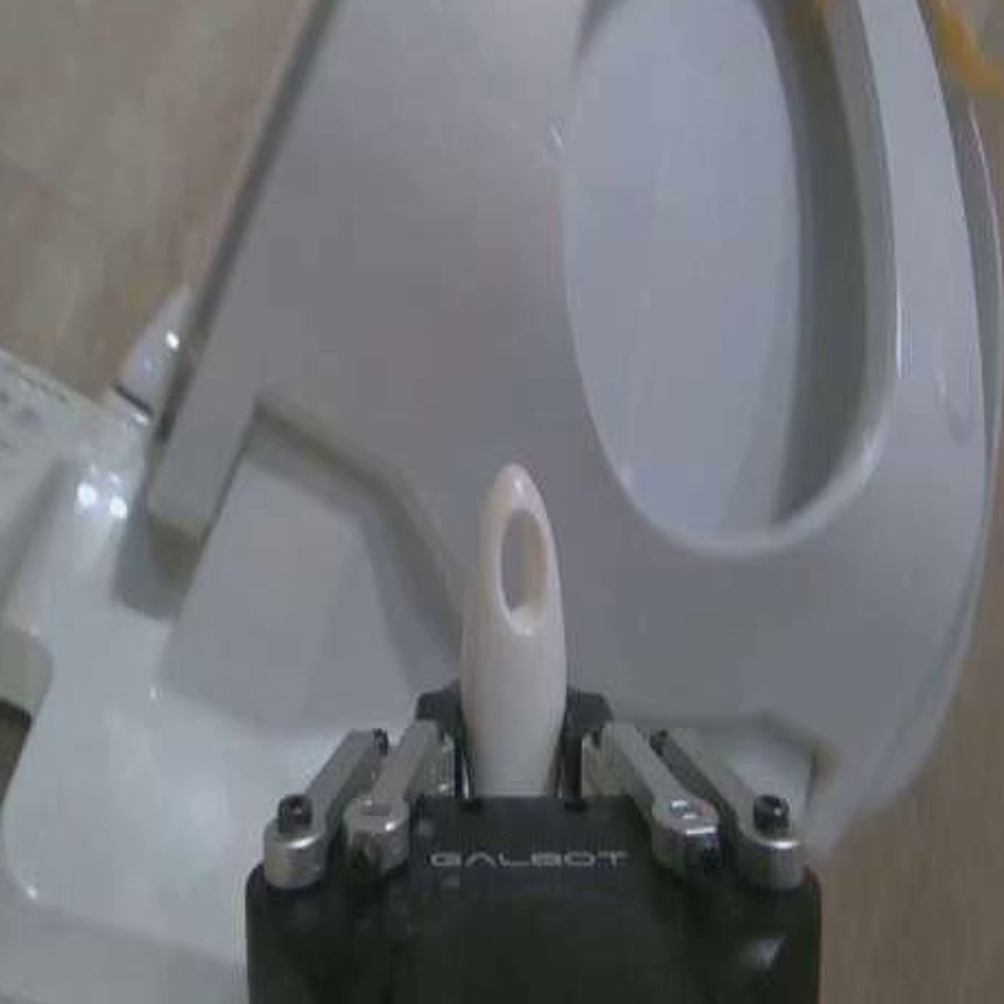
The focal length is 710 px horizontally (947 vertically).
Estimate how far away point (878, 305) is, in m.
0.37
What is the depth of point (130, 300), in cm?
51.0
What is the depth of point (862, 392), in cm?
36.2
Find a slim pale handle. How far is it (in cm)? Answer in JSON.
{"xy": [512, 626], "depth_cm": 16.2}
